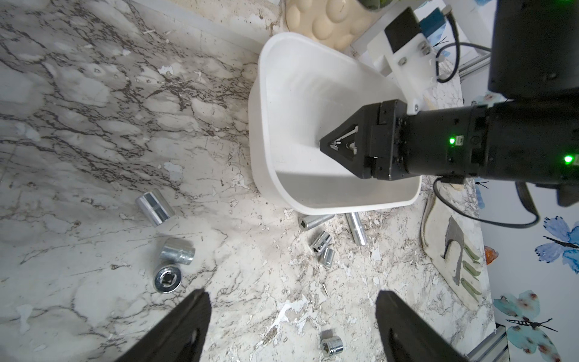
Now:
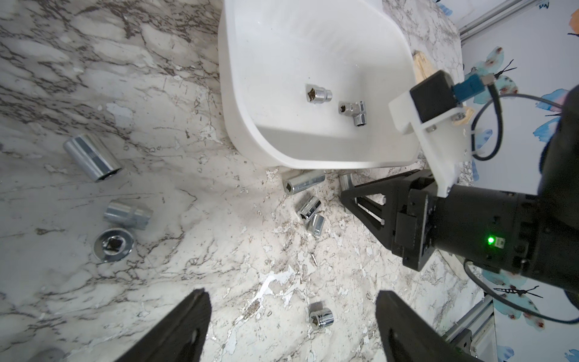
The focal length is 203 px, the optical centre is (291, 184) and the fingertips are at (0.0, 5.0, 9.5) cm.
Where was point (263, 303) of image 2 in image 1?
[279, 330]
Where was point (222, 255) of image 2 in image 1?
[247, 286]
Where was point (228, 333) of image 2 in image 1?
[250, 357]
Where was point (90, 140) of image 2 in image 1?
[154, 195]
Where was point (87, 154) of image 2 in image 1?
[151, 205]
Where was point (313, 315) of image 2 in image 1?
[324, 342]
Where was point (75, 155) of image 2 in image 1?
[144, 207]
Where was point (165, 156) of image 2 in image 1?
[205, 202]
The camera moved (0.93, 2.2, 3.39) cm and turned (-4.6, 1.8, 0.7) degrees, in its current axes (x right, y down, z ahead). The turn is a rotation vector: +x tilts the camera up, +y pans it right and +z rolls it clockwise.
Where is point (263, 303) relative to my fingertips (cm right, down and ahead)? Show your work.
Same point in image 1: (279, 330)
Lens distortion: small
Corrected for the turn = (279, 330) rotated by (4.6, -1.8, -0.7) degrees = (275, 307)
Parallax in x = 275 − 263 = 12 px
Pixels from centre = 275 − 291 = -16 px
Depth = (focal length × move right − pixels from centre × move ahead) / parallax = (203 × 0.93 − (-16) × 3.39) / 12 = (188.79 − (-54.24)) / 12 = 243.03 / 12 = 20.3 cm
Right of the camera ≈ -2.9 cm
Down from the camera ≈ 11.2 cm
Offset = (right, down, depth) − fingertips = (-2.9, 11.2, 20.3) − (0.0, 5.0, 9.5) = (-2.9, 6.2, 10.8) cm
Between the fingers? no
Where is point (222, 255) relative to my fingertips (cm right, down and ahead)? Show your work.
Same point in image 1: (247, 286)
Lens distortion: small
Corrected for the turn = (247, 286) rotated by (4.6, -1.8, -0.7) degrees = (243, 268)
Parallax in x = 243 − 222 = 21 px
Pixels from centre = 243 − 291 = -48 px
Depth = (focal length × move right − pixels from centre × move ahead) / parallax = (203 × 0.93 − (-48) × 3.39) / 21 = (188.79 − (-162.72)) / 21 = 351.51 / 21 = 16.7 cm
Right of the camera ≈ -5.7 cm
Down from the camera ≈ 5.5 cm
Offset = (right, down, depth) − fingertips = (-5.7, 5.5, 16.7) − (0.0, 5.0, 9.5) = (-5.7, 0.5, 7.2) cm
Between the fingers? no
